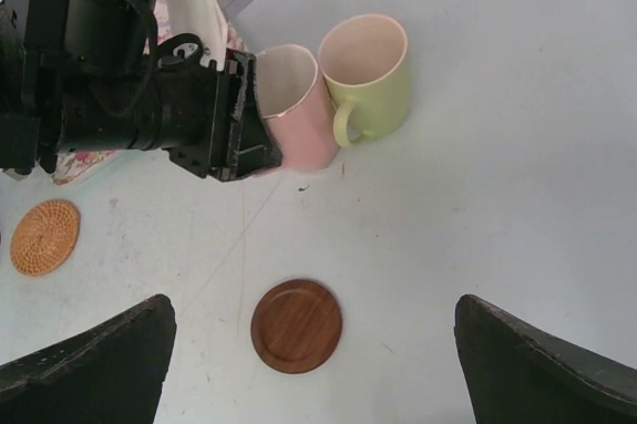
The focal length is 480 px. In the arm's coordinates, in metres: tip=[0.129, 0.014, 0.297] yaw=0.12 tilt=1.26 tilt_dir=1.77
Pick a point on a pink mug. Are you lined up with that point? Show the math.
Pink mug: at (301, 131)
Going straight down, the gripper lands at: (405, 385)
Offset right in the picture: about -0.064 m
Offset up in the picture: about 0.206 m
Picture right, in the arm's axes = (cos(yaw), sin(yaw)) = (cos(0.12), sin(0.12)) = (0.993, 0.120)
Picture up, in the arm's axes = (-sin(yaw), cos(yaw)) = (-0.120, 0.993)
Move = offset right * picture right + offset up * picture up = -0.064 * (0.993, 0.120) + 0.206 * (-0.120, 0.993) = (-0.088, 0.197) m
Goal = tip + move = (0.129, 0.014) + (-0.088, 0.197) = (0.041, 0.211) m
Distance to move = sqrt((-0.088)^2 + 0.197^2) = 0.216 m
Lined up (within 0.02 m)? 0.216 >= 0.02, so no
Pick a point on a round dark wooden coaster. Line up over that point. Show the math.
Round dark wooden coaster: at (298, 317)
Going straight down, the gripper lands at: (405, 385)
Offset right in the picture: about -0.096 m
Offset up in the picture: about 0.065 m
Picture right, in the arm's axes = (cos(yaw), sin(yaw)) = (cos(0.12), sin(0.12)) = (0.993, 0.120)
Picture up, in the arm's axes = (-sin(yaw), cos(yaw)) = (-0.120, 0.993)
Move = offset right * picture right + offset up * picture up = -0.096 * (0.993, 0.120) + 0.065 * (-0.120, 0.993) = (-0.103, 0.053) m
Goal = tip + move = (0.129, 0.014) + (-0.103, 0.053) = (0.026, 0.067) m
Distance to move = sqrt((-0.103)^2 + 0.053^2) = 0.116 m
Lined up already (within 0.02 m)? 0.116 >= 0.02, so no
